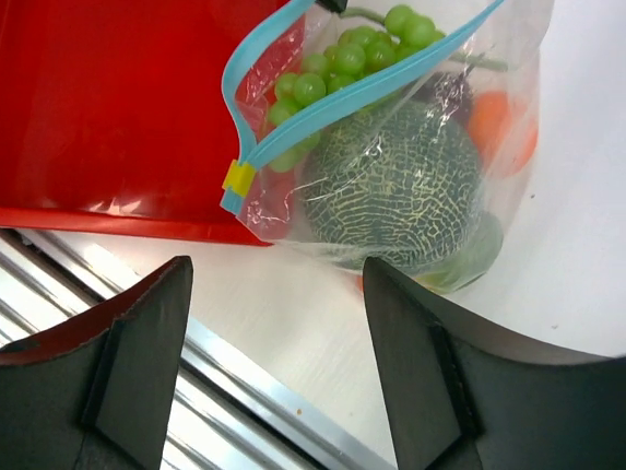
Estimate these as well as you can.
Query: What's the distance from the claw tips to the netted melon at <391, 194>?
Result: 11.3 cm
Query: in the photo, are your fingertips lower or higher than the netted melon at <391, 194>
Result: lower
